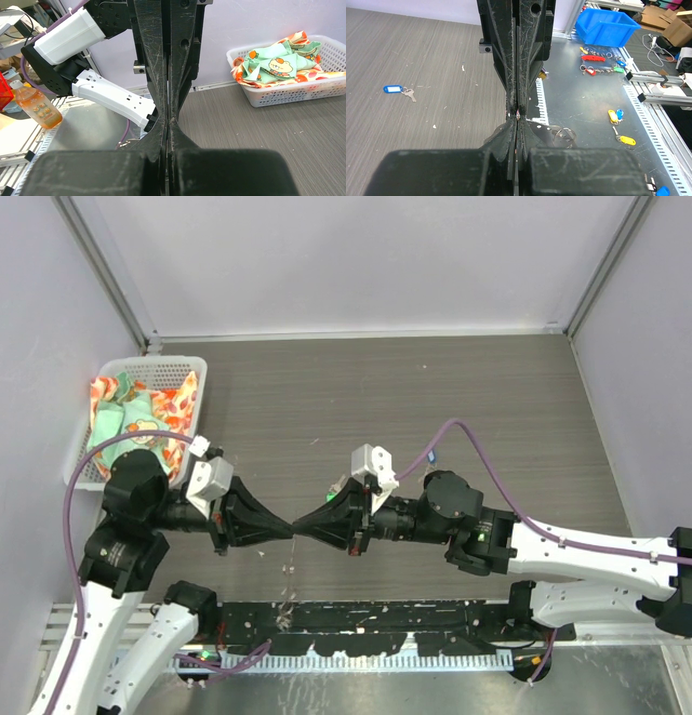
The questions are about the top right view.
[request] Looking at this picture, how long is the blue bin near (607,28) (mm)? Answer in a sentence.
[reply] Judging from the image, the blue bin near (607,28) is about 261 millimeters long.
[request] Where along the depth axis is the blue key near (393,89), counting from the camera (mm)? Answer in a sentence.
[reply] Measured from the camera, the blue key near (393,89) is 505 millimeters away.
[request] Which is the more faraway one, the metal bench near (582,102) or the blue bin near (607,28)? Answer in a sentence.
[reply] Between the metal bench near (582,102) and the blue bin near (607,28), the one lying at greater depth is the blue bin.
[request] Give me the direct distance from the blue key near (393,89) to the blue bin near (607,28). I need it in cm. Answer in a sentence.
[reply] The actual distance between the blue key near (393,89) and the blue bin near (607,28) is close to 83.8 centimeters.
